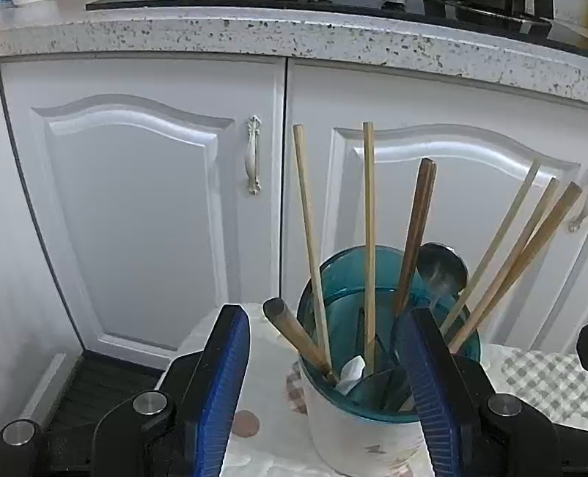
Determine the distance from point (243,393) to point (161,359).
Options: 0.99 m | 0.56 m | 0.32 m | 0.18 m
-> 0.56 m
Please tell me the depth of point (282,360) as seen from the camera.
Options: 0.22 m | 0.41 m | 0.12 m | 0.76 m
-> 0.41 m
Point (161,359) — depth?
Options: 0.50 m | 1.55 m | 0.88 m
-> 0.88 m
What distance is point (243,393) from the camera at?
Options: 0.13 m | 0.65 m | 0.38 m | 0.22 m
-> 0.38 m
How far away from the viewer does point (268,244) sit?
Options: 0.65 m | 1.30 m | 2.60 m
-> 0.65 m
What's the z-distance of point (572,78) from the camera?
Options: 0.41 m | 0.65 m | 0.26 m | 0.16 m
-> 0.41 m
